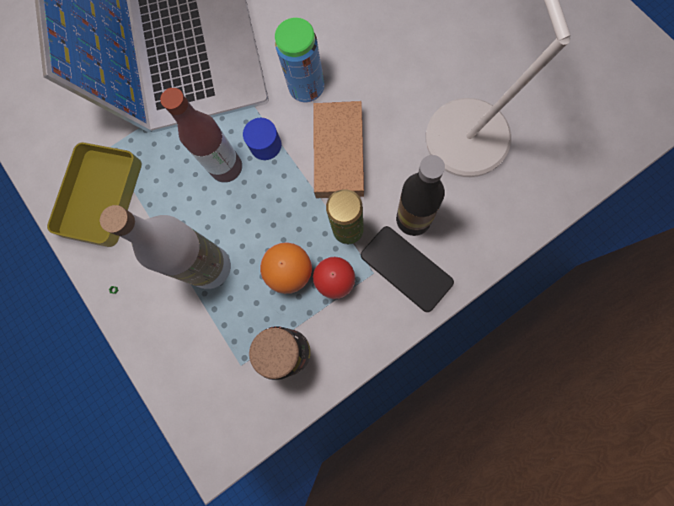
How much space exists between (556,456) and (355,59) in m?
0.707

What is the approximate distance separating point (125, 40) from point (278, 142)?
0.349 m

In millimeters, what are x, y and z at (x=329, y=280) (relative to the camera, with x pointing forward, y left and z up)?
(702, 11, -42)

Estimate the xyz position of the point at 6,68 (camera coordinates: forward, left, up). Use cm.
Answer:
(89.3, 64.7, 36.0)

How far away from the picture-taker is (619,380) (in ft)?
1.833

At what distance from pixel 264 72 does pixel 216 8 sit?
16.1cm

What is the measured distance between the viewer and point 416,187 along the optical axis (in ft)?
1.978

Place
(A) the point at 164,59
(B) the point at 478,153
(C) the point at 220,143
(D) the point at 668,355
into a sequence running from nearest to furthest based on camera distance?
1. (D) the point at 668,355
2. (C) the point at 220,143
3. (B) the point at 478,153
4. (A) the point at 164,59

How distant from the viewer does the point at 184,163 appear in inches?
32.46

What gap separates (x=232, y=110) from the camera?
2.720 feet

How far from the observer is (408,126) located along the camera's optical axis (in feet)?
2.667

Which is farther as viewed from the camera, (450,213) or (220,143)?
(450,213)

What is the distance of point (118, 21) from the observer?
2.731 feet

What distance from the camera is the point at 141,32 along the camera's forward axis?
87.2 cm

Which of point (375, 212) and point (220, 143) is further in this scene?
point (375, 212)

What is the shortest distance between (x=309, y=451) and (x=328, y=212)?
117.7cm

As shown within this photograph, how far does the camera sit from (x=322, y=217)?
78.7cm

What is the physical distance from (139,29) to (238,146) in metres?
0.313

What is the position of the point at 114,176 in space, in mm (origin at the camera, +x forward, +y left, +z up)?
(825, 403, 138)

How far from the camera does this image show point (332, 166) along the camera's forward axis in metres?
0.767

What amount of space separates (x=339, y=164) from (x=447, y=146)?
18.8cm

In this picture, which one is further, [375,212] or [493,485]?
[375,212]

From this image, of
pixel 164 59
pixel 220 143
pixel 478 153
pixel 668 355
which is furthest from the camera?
pixel 164 59
